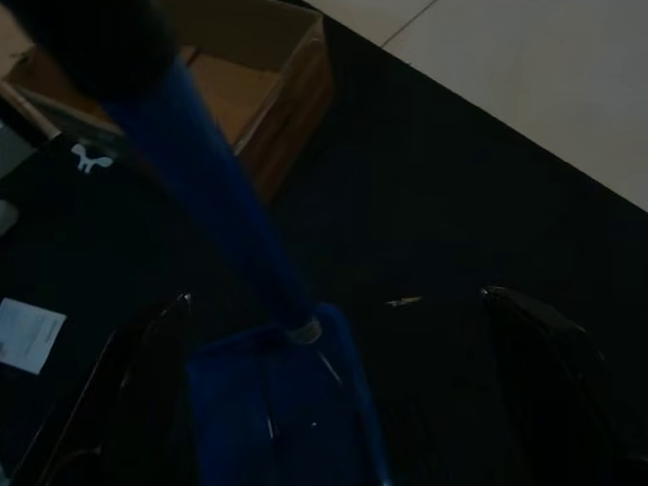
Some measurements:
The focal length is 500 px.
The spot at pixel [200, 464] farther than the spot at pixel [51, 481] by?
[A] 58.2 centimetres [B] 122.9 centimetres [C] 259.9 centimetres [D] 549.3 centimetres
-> [A] 58.2 centimetres
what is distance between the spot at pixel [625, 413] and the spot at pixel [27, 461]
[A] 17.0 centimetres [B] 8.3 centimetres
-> [B] 8.3 centimetres
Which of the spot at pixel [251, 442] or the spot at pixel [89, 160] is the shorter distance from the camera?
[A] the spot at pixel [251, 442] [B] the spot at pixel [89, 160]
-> [A] the spot at pixel [251, 442]
